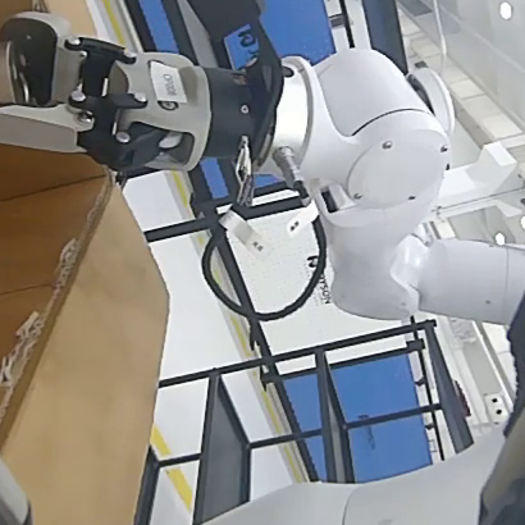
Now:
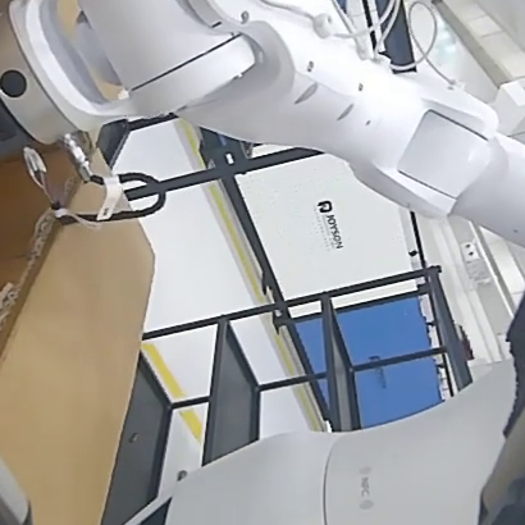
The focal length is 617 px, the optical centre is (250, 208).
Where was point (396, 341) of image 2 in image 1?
[385, 398]
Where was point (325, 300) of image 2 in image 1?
[319, 354]
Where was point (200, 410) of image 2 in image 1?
[189, 468]
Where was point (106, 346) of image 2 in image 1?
[128, 382]
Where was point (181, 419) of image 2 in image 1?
[167, 478]
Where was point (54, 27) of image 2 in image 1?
moved
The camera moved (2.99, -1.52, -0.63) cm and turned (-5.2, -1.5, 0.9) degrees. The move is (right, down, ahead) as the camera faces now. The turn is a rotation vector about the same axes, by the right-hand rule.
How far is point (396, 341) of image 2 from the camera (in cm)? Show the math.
Match in image 1: (385, 398)
Lens distortion: small
Without the rotation = (385, 398) rotated by (5.2, 1.5, -0.9) degrees = (401, 337)
Shift in x = 401 - 396 = 5 px, too small to triangulate
Estimated depth: about 315.2 cm
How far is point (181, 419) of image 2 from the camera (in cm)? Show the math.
Match in image 1: (167, 478)
Lens distortion: small
Without the rotation = (167, 478) rotated by (5.2, 1.5, -0.9) degrees = (190, 414)
Shift in x = 190 - 181 = 9 px, too small to triangulate
Estimated depth: about 224.2 cm
